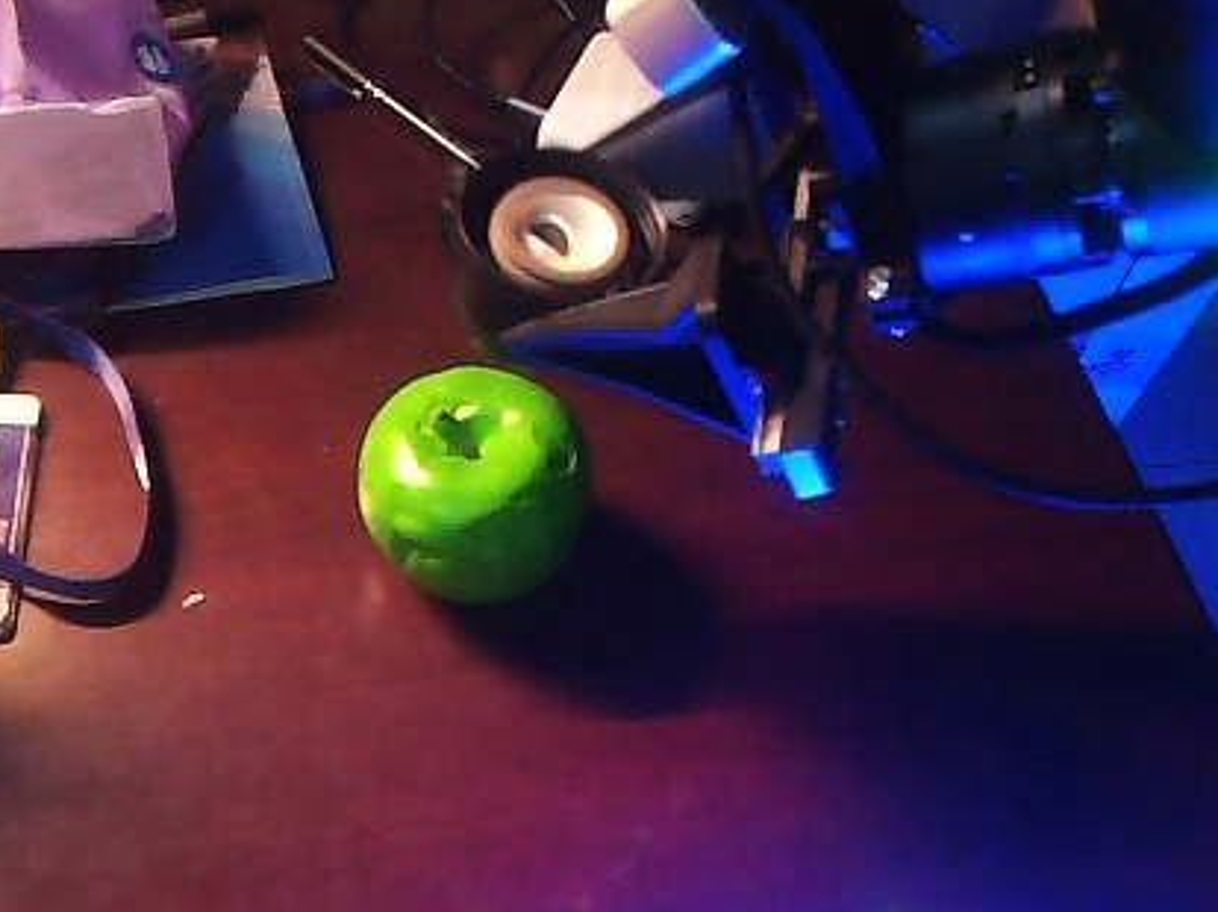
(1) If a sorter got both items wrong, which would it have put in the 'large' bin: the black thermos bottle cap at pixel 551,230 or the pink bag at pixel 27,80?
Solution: The black thermos bottle cap
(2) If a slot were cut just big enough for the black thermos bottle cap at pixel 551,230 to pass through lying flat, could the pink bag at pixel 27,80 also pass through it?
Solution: No
